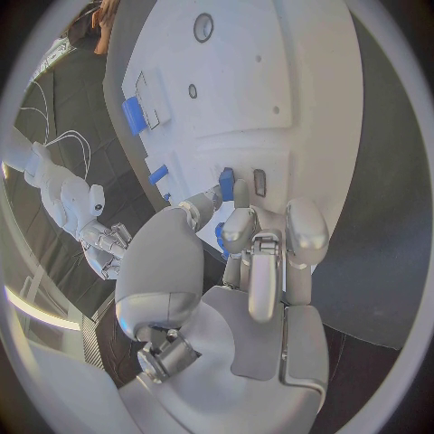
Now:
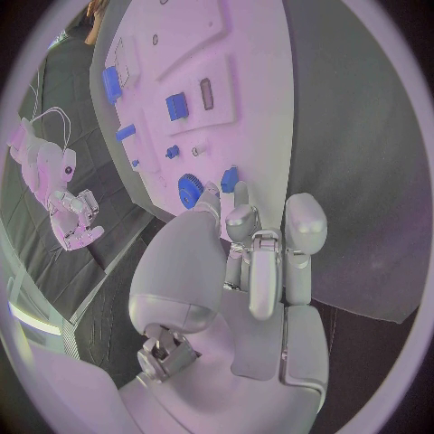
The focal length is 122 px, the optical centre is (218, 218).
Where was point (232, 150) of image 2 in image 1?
[275, 225]
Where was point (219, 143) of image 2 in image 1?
[263, 216]
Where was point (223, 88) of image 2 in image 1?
[277, 184]
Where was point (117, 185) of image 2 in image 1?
[138, 192]
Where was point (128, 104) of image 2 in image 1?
[156, 140]
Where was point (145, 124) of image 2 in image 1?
[179, 167]
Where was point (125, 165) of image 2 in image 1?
[150, 183]
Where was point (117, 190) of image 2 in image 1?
[139, 196]
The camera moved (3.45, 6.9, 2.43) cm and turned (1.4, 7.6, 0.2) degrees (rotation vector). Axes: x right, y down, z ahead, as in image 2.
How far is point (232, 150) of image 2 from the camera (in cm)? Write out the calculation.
In image 1: (275, 225)
Lens distortion: too large to triangulate
Depth ~ 12.4 cm
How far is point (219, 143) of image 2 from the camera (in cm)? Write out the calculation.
In image 1: (263, 216)
Lens distortion: too large to triangulate
Depth ~ 12.8 cm
